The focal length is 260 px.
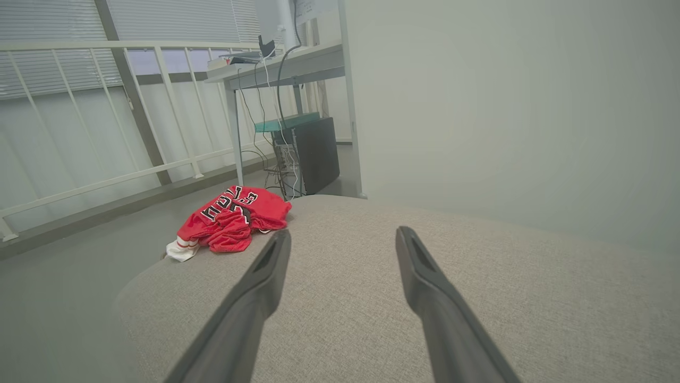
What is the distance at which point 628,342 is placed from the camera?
20.5 centimetres

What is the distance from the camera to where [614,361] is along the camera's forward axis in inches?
7.60

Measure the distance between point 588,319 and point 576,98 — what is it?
50.6 centimetres

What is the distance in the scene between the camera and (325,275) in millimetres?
346

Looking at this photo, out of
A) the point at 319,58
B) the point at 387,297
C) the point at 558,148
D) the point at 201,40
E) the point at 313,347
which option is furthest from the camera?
the point at 201,40

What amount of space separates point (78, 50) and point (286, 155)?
1.60 metres

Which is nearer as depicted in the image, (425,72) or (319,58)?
(425,72)

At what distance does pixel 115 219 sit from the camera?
199.6 centimetres

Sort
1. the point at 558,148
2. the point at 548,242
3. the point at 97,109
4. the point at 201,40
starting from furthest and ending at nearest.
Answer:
the point at 201,40 → the point at 97,109 → the point at 558,148 → the point at 548,242

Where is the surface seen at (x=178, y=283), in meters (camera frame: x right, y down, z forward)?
(-0.248, 0.107, 0.401)

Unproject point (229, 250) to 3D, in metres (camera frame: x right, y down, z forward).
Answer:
(-0.184, 0.062, 0.441)

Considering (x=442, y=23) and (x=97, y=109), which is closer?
(x=442, y=23)

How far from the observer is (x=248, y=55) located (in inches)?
52.72

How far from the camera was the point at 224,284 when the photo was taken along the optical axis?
0.37 meters

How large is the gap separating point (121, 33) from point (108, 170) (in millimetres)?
982

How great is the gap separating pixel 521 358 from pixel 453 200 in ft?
2.02

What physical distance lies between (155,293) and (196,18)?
8.388ft

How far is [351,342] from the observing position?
252mm

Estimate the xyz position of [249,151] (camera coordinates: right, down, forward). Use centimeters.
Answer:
(-89.9, -62.3, 263.5)

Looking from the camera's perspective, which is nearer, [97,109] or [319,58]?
[319,58]

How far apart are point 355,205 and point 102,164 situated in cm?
226.1

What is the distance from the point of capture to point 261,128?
1.45 metres

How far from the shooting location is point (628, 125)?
18.87 inches
